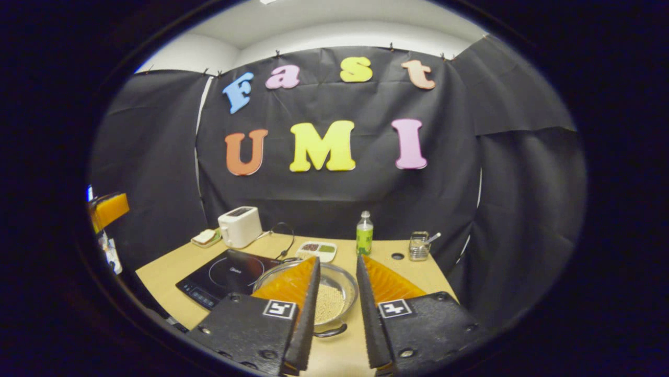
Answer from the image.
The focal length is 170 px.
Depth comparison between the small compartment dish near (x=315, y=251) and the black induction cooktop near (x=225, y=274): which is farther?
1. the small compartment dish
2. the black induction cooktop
1

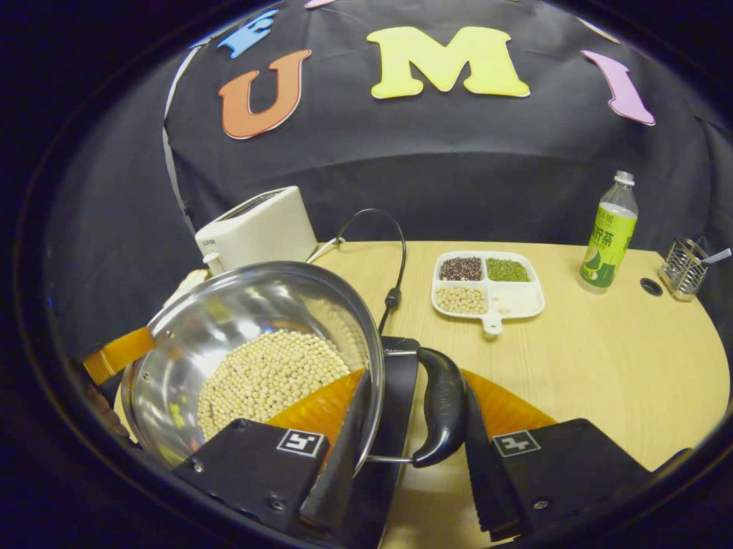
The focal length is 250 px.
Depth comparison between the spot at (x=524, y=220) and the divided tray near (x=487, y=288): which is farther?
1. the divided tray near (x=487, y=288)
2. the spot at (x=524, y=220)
2

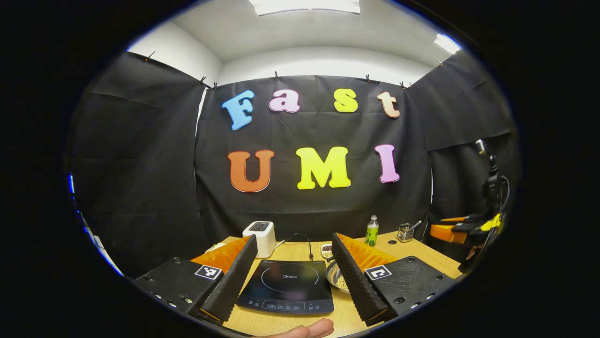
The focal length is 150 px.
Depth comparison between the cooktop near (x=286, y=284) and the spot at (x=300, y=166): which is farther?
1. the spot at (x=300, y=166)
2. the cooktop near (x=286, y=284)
1

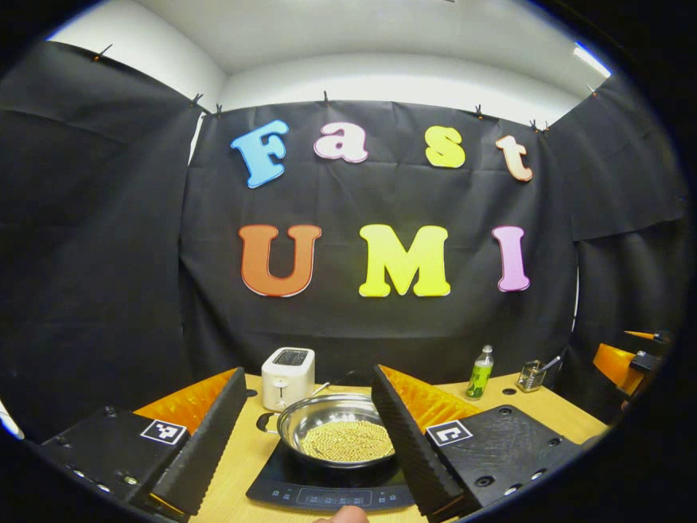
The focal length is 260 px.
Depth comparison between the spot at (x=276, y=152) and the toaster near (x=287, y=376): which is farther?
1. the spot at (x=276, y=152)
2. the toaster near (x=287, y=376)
1

